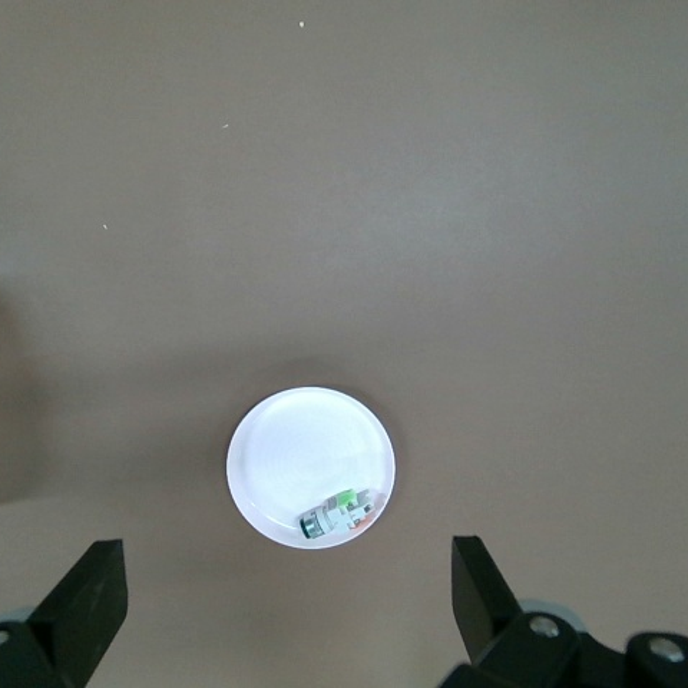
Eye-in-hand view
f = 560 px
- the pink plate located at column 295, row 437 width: 7 inches
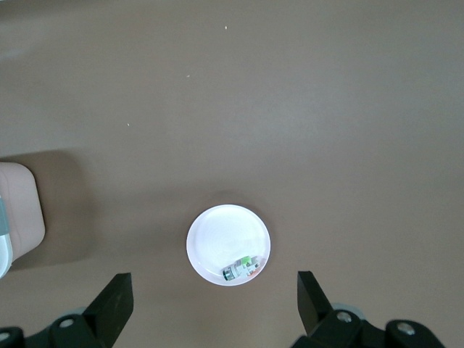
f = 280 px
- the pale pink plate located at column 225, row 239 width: 7 inches
